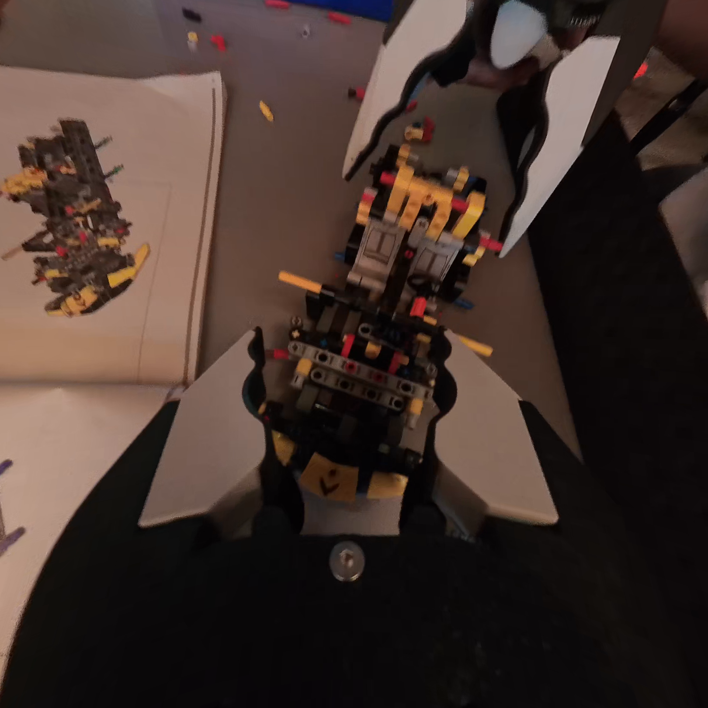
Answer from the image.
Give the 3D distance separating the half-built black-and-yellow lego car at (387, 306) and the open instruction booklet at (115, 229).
Roughly 18.7 centimetres

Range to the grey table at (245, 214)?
Roughly 21.6 centimetres

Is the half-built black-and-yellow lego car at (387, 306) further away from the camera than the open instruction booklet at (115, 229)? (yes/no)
No

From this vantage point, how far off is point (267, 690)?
Roughly 3.8 centimetres

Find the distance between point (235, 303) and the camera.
Roughly 19.3 centimetres

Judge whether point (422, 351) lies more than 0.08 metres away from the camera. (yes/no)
Yes

